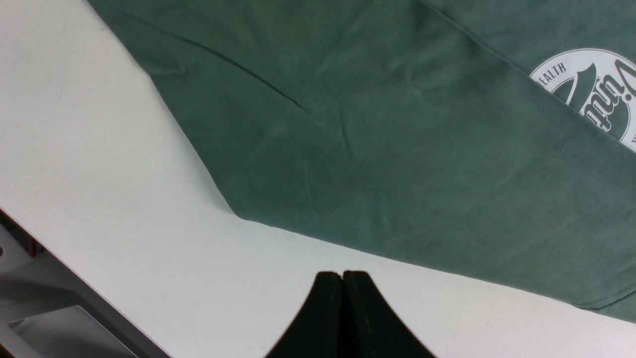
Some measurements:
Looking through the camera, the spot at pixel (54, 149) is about 33.2 cm away.
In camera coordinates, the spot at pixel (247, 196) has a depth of 30.9 cm.
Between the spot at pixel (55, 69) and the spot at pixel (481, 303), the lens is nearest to the spot at pixel (481, 303).
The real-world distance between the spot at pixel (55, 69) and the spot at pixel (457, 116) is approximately 29.2 cm.
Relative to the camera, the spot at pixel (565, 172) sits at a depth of 28.4 cm.
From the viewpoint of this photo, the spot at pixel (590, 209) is 27.8 cm away.
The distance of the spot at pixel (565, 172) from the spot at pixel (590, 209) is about 2.7 cm.
